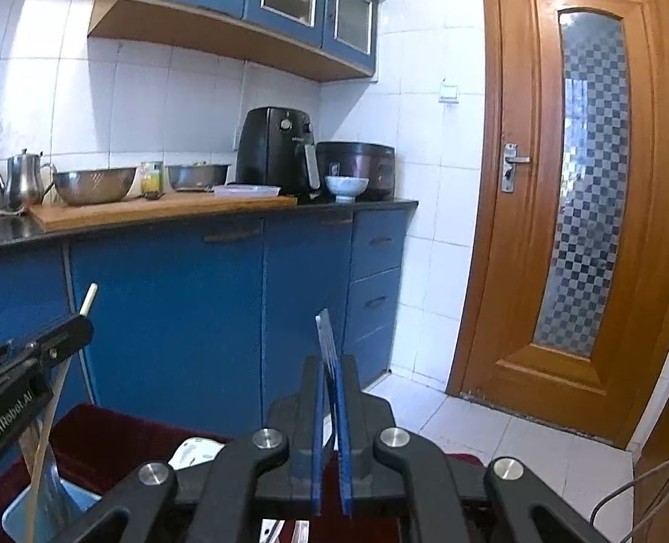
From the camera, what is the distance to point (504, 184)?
4.050 feet

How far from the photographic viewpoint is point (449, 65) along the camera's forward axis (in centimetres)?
126.1

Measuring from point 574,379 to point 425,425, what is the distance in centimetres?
62.1

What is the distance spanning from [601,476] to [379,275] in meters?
1.181

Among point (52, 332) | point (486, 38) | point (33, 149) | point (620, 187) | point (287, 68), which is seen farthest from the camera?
point (287, 68)

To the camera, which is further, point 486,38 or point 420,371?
point 420,371

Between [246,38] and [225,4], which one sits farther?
[246,38]

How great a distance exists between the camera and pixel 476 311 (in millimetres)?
1387

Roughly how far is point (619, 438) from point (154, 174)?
1.968 metres

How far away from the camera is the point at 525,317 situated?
1.268 m

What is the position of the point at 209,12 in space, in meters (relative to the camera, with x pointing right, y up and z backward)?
(-0.337, 0.710, -0.787)

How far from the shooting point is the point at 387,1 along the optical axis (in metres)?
1.332

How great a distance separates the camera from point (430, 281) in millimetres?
1496

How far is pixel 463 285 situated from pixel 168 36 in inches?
55.28

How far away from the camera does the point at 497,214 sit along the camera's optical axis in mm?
1271

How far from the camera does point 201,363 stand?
802mm

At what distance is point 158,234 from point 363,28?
4.071 ft

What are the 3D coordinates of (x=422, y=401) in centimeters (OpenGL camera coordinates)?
(37.4, -54.8, -146.5)

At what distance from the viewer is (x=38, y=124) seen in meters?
0.731

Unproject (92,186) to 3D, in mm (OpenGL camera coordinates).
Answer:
(-497, 178, -630)

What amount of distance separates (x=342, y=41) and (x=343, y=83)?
334 mm

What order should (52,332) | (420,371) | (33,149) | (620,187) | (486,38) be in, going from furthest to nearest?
(420,371)
(486,38)
(620,187)
(33,149)
(52,332)

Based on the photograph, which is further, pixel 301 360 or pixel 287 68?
pixel 287 68
